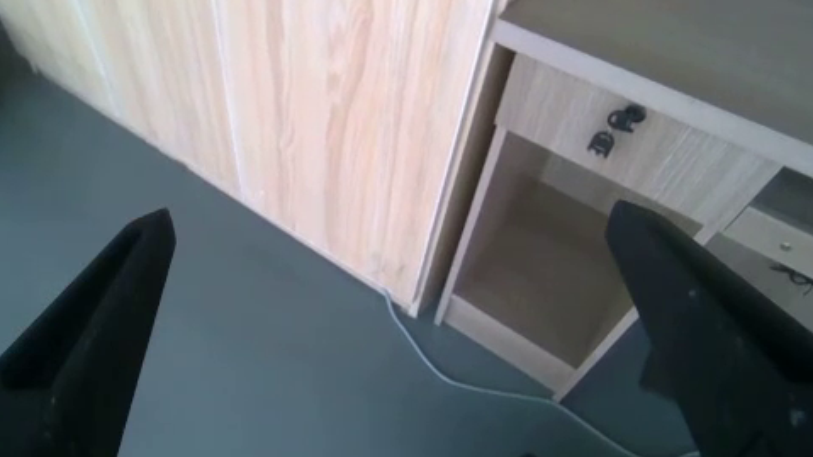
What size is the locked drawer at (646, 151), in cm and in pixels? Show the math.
True size ~ 28.1 cm
Opposite edges: (506, 89), (739, 193)
Size in the image = sqrt((739 - 506)**2 + (193 - 89)**2) = 255 px
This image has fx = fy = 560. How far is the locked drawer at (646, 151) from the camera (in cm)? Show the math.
Depth = focal length * true size / size in the image = 560 * 28.1 / 255 = 61.7 cm
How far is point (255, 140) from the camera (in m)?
1.067
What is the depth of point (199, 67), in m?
1.023
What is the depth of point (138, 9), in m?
1.019
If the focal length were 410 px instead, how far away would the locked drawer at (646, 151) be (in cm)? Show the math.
Depth = focal length * true size / size in the image = 410 * 28.1 / 255 = 45.2 cm
